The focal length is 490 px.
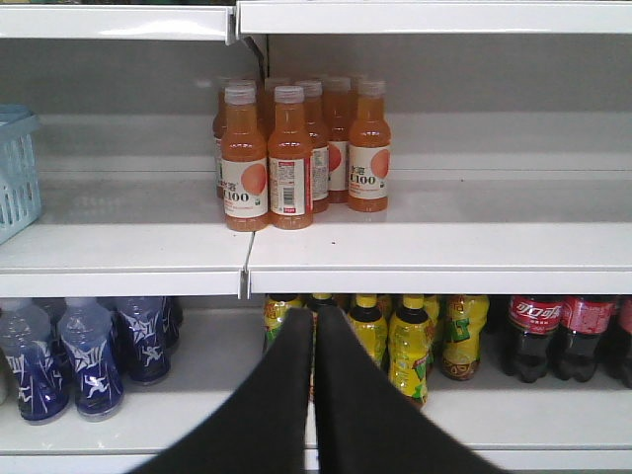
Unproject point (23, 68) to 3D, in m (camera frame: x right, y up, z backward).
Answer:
(-0.495, 0.262, -0.838)

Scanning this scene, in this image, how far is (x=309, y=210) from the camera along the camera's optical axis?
0.709m

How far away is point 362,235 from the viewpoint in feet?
2.257

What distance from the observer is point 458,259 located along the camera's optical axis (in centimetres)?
62.2

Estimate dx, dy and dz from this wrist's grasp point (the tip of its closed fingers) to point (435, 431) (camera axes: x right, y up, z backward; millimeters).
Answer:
(17, 1, 52)

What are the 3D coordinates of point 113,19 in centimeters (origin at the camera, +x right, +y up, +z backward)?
(-19.6, 19.9, -48.1)

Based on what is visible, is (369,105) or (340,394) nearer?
(340,394)

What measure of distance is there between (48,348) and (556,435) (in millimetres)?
769

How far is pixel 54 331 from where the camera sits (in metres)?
0.746

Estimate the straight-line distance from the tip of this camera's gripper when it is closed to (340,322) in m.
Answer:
0.016

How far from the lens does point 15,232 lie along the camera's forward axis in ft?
2.214

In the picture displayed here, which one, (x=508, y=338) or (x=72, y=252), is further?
(x=508, y=338)

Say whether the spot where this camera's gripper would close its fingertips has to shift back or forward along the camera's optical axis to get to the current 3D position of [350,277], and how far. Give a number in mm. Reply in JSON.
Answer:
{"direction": "forward", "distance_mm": 484}

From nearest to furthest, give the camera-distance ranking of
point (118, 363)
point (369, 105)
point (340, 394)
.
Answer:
point (340, 394) → point (369, 105) → point (118, 363)

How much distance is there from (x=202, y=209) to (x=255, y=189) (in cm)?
13.6

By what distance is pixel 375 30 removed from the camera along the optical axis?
478 mm

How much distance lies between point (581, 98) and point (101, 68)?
83.5 cm

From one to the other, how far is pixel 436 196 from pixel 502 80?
0.769 feet

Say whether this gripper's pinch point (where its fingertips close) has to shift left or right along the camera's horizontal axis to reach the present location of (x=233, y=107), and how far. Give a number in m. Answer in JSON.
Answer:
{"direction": "left", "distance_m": 0.106}

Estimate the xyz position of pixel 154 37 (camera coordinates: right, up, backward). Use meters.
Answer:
(-0.158, 0.184, -0.488)

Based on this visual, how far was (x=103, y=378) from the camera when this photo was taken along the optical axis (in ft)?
2.456

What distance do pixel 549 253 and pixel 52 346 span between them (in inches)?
28.48

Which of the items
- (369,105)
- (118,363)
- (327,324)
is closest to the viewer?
(327,324)

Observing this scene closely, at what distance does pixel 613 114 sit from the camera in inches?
34.48

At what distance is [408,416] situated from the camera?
7.3cm

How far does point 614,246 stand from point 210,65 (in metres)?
0.679

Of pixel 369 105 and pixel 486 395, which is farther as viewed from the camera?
pixel 486 395
